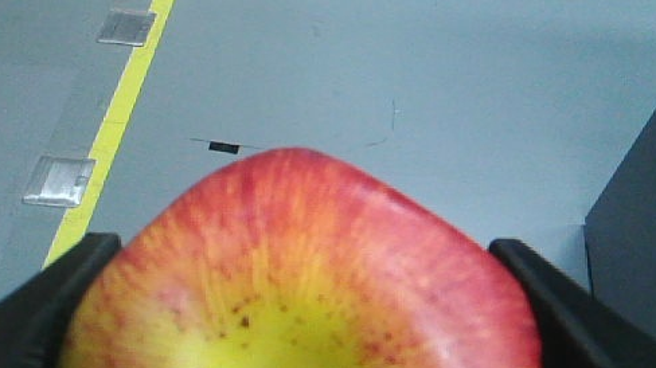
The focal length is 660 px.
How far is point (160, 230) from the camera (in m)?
0.104
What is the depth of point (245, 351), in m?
0.093
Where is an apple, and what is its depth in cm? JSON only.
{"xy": [297, 314], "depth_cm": 9.4}
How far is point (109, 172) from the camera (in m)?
1.403
